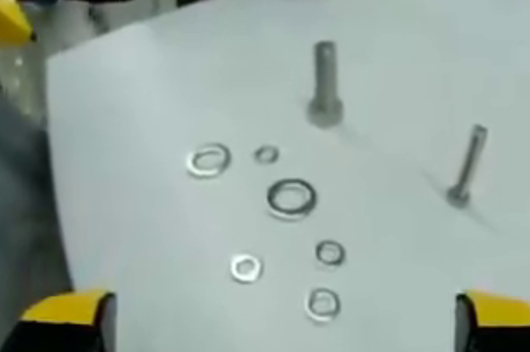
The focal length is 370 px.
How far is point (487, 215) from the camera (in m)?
0.21
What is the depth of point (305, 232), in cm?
22.0
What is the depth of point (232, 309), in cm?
18.3
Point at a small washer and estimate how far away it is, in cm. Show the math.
Pixel: (208, 162)
Edges: (187, 161), (231, 161)
Size in pixels = 231 - 187 = 44 px
Physical size ≈ 3.4 cm
Depth = focal length * physical size / size in pixels = 370 * 3.4 / 44 = 28.6 cm
